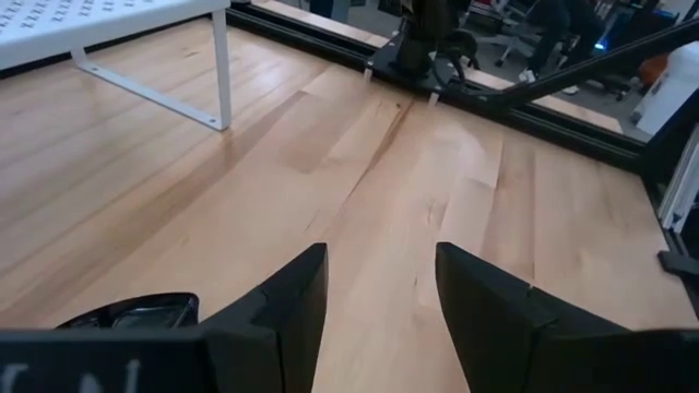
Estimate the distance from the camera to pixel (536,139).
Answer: approximately 20.9 inches
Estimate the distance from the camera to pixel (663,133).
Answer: approximately 18.8 inches
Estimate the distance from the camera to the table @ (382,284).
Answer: approximately 11.2 inches
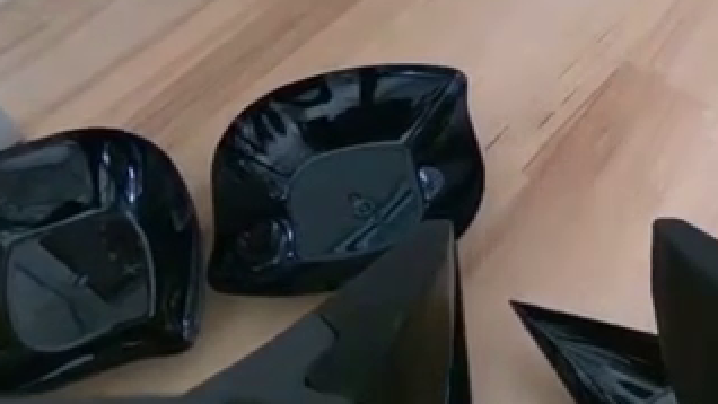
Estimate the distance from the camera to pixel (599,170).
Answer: approximately 10.7 inches
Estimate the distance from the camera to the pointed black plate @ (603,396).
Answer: approximately 8.4 inches
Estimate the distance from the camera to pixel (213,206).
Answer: approximately 10.1 inches
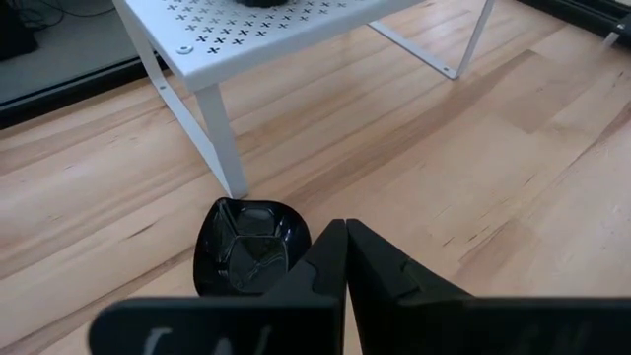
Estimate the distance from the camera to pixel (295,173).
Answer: approximately 12.3 inches
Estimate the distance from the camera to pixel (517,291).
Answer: approximately 9.7 inches
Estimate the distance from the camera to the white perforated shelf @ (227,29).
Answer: approximately 8.0 inches
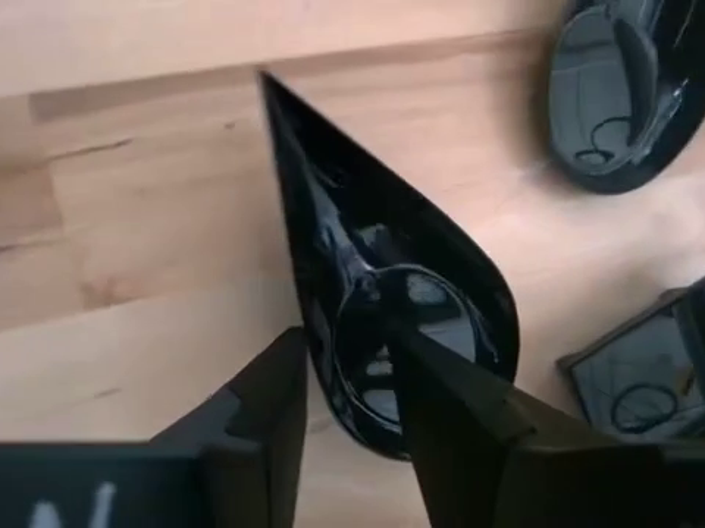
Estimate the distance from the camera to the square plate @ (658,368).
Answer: approximately 5.6 inches
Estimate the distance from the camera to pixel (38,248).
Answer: approximately 3.8 inches
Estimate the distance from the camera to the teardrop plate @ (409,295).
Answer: approximately 4.2 inches
